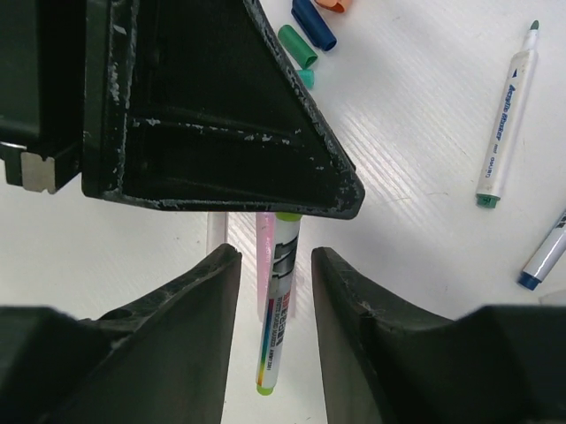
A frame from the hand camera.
Operator: After turning the picture upside down, would the white pen seen at 277,322 end up nearer the top edge than the lilac-pink highlighter seen at 263,256?
Robot: Yes
Operator: Under the rule 'ignore the lilac-pink highlighter seen at 263,256 unless it is the nearer of it and the white pen seen at 277,322 to the lens', is the lilac-pink highlighter seen at 263,256 ignored?
Robot: Yes
